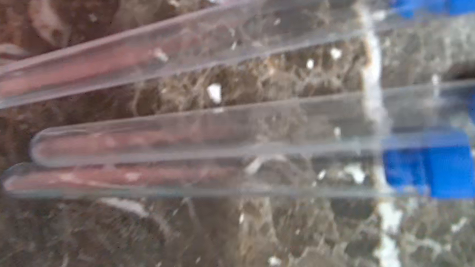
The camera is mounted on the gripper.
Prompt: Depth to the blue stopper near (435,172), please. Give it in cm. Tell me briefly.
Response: The distance between the lens and the blue stopper near (435,172) is 9.9 centimetres.

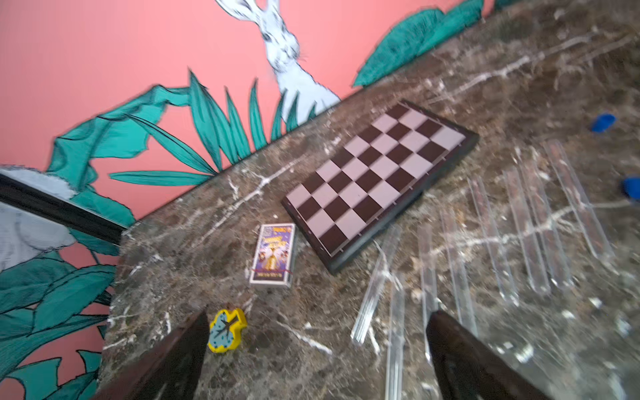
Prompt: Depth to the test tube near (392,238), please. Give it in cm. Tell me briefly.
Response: The distance between the lens and the test tube near (392,238) is 31.5 centimetres.

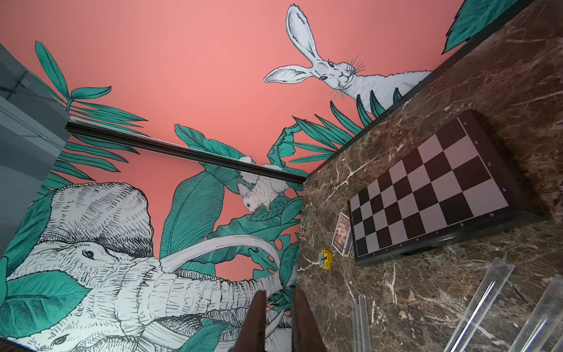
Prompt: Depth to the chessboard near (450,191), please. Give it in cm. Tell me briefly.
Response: The distance between the lens and the chessboard near (450,191) is 26.6 centimetres.

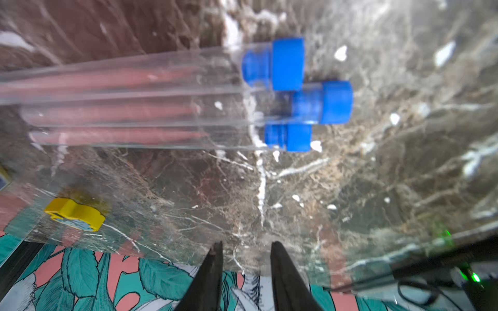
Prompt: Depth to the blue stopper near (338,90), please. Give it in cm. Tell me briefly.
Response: The distance between the lens and the blue stopper near (338,90) is 6.3 centimetres.

